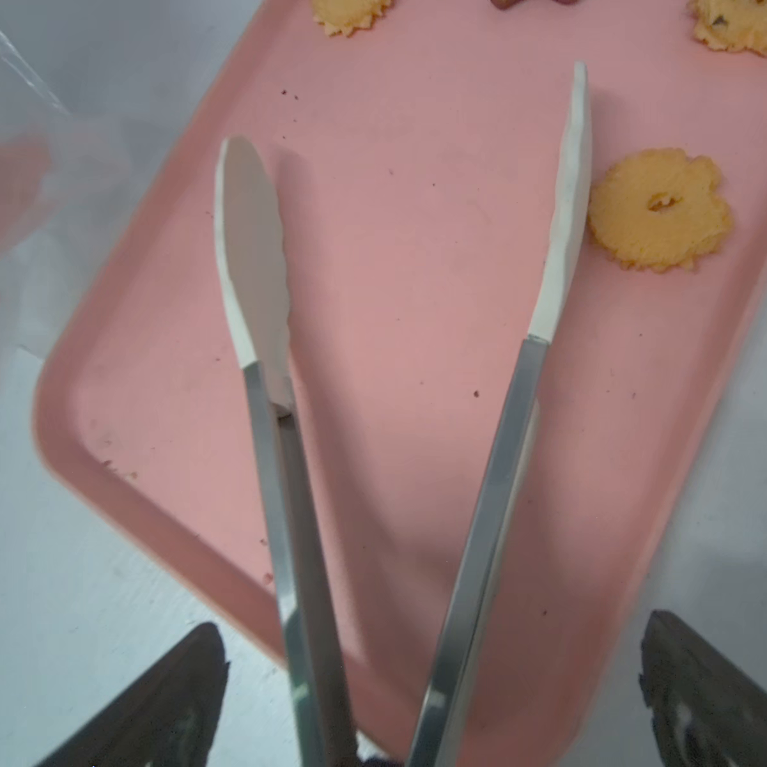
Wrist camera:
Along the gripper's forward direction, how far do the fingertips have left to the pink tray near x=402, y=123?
Around 14.3 centimetres
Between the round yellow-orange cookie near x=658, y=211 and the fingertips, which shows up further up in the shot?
The round yellow-orange cookie near x=658, y=211
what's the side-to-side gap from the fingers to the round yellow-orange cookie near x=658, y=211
8.0 centimetres to the right
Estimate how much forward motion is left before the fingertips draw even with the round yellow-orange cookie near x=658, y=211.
Around 9.3 centimetres
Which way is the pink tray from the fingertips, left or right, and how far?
0.5 centimetres to the left
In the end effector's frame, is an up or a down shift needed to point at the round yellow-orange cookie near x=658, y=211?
Up
